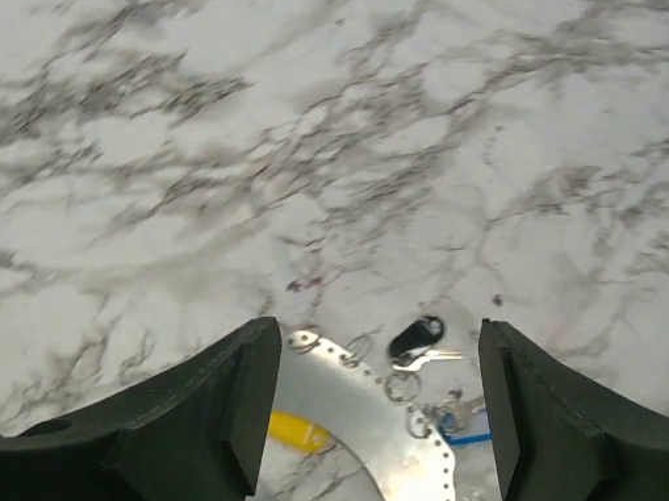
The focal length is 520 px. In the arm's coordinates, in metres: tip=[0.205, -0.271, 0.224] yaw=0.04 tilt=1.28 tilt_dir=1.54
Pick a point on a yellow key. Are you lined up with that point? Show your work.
Yellow key: pixel (291, 430)
Going straight down, the gripper lands at: (313, 414)
Offset right in the image ≈ -0.013 m
Offset up in the image ≈ -0.010 m
Image right, in the arm's axes = (cos(yaw), sin(yaw)) = (cos(0.04), sin(0.04)) = (0.999, 0.040)
Image up, in the arm's axes = (-sin(yaw), cos(yaw)) = (-0.040, 0.999)
Move = offset right * image right + offset up * image up = -0.013 * (0.999, 0.040) + (-0.010) * (-0.040, 0.999) = (-0.013, -0.011) m
Goal = tip + move = (0.205, -0.271) + (-0.013, -0.011) = (0.192, -0.282) m
Distance to move = sqrt((-0.013)^2 + (-0.011)^2) = 0.017 m
Lined up (within 0.02 m)? 0.017 < 0.02, so yes
